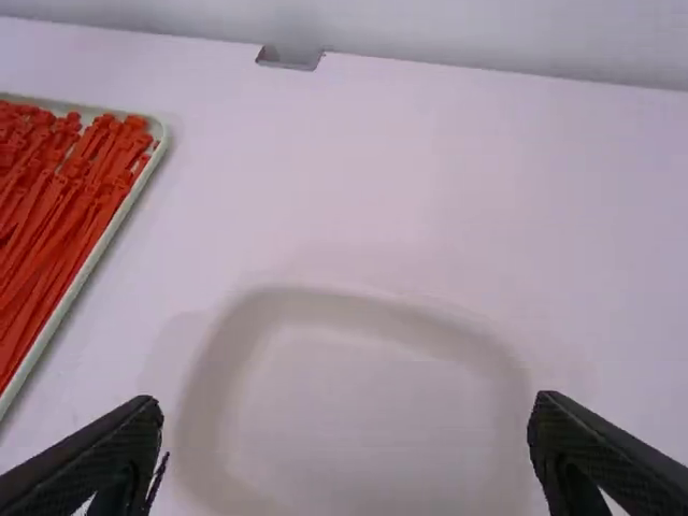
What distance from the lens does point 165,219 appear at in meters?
0.334

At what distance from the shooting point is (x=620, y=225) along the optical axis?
300 mm

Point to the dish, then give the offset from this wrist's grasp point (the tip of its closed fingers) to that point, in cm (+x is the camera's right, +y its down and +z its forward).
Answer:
[355, 311], offset (0.5, -0.5, 16.7)

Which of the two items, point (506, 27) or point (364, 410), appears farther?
point (506, 27)

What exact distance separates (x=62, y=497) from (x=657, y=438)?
283 mm

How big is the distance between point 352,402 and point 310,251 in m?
0.113

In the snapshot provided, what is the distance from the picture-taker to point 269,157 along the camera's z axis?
1.174 ft

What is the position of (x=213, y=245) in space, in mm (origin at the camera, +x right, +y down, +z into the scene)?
(-100, -13, 319)

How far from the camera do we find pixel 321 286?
255 mm

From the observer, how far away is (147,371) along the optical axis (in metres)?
0.276

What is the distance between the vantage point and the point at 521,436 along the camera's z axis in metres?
0.213

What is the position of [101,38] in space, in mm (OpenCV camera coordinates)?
(-270, -249, 462)

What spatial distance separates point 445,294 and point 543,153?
15.2cm

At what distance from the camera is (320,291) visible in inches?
10.10

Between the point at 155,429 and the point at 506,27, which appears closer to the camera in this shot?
the point at 155,429

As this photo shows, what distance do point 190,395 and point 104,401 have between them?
8.0 centimetres

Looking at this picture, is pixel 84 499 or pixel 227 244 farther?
pixel 227 244

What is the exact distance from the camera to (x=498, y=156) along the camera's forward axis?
0.339 metres
